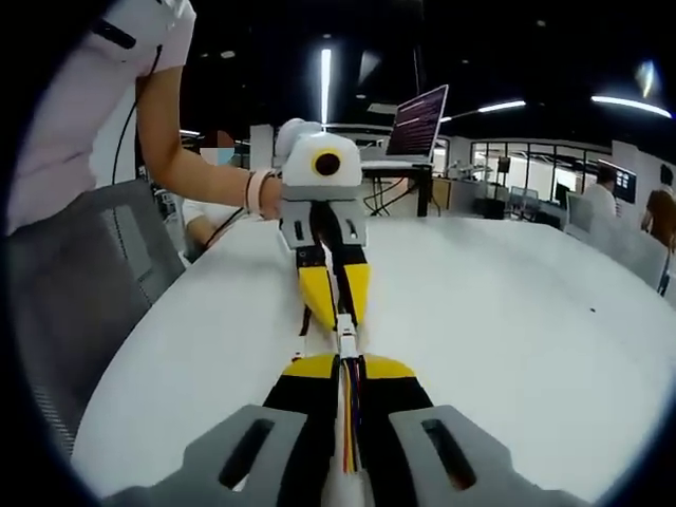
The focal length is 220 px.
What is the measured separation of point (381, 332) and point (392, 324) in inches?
0.58

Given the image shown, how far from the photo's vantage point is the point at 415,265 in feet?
1.033

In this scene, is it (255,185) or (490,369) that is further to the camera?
(255,185)

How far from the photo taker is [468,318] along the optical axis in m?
0.197

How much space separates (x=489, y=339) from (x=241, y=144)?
663.0cm

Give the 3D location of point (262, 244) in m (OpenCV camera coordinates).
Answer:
(-0.151, -0.024, 0.393)

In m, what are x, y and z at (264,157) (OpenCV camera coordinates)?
(-2.133, -2.661, 5.268)

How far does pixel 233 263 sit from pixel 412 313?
265mm

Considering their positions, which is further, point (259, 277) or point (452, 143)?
point (452, 143)

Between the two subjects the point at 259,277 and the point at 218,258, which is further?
the point at 218,258

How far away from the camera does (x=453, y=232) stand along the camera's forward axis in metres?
0.480

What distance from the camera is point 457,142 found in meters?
4.898

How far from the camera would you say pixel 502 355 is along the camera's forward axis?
0.144 m

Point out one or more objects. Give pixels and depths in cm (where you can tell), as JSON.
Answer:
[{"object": "multi-coloured cable", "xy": [350, 423]}, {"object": "wristband", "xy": [254, 193], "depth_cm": 27.6}]

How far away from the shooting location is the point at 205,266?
301 mm

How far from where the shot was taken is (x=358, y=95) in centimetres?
390.0

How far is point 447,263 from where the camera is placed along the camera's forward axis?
12.65 inches

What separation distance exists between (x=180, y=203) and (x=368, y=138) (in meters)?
5.785
